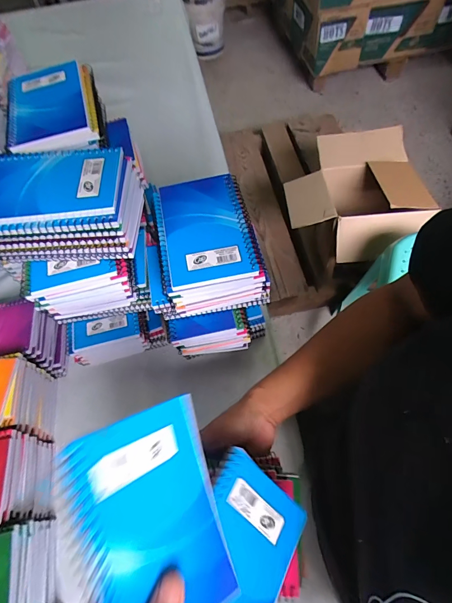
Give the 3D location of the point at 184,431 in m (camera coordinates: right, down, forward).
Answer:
(-0.028, 0.089, 0.229)

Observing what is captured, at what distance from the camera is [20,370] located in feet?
1.400

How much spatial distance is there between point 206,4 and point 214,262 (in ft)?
8.592

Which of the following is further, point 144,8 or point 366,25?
point 366,25

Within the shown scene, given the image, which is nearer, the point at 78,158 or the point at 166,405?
the point at 166,405

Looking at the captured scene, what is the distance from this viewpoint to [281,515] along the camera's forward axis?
259 mm

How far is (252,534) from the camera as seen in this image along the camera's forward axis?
0.242 m

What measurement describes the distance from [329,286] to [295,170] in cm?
62.9

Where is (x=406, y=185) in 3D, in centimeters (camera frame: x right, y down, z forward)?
(70.0, -45.1, 126.8)

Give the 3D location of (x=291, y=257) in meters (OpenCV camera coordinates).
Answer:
(0.260, -0.173, 1.301)

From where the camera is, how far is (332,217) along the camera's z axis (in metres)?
0.982

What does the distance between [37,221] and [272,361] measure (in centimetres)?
35.3

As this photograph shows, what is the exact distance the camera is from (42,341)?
483mm

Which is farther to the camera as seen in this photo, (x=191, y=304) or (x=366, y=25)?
(x=366, y=25)

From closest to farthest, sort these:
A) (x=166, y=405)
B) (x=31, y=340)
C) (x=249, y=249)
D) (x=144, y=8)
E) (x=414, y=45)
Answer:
1. (x=166, y=405)
2. (x=249, y=249)
3. (x=31, y=340)
4. (x=144, y=8)
5. (x=414, y=45)

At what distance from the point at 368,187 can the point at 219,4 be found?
1.855m

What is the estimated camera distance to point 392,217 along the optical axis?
3.126 feet

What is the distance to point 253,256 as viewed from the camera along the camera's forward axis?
0.310 metres

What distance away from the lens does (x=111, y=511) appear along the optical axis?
187mm

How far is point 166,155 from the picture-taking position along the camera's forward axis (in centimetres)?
92.6

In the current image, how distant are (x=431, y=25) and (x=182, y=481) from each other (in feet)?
8.715

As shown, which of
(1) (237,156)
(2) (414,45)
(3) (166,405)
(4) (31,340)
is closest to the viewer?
(3) (166,405)

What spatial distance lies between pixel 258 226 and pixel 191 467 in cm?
123.9
